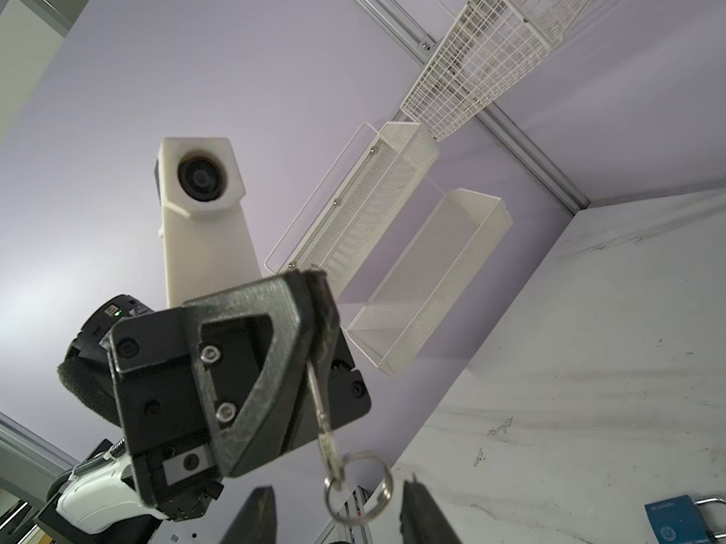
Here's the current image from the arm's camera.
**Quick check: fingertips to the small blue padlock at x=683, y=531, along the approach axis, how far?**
~11.5 centimetres.

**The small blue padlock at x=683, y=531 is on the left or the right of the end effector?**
Right.

